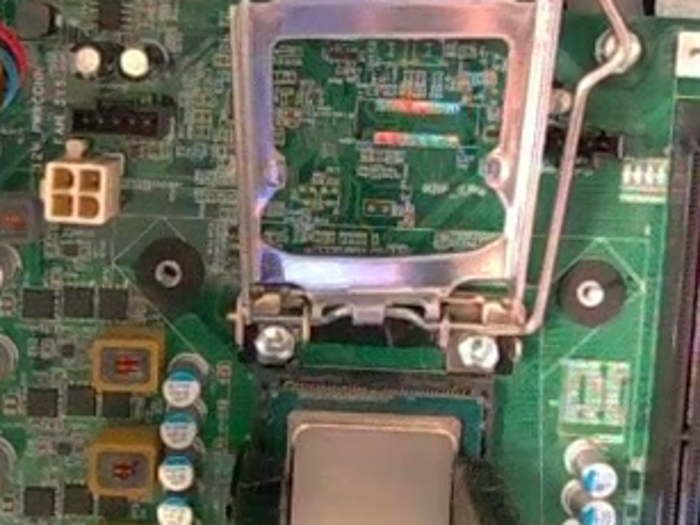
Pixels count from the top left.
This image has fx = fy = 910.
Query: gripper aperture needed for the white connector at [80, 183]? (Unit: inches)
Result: 0.5 inches.
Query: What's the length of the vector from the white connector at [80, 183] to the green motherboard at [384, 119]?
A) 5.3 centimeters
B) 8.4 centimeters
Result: A
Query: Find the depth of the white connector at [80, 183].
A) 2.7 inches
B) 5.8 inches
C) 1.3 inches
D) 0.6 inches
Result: B
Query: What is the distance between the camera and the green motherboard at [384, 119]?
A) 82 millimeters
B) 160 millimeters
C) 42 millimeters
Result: B
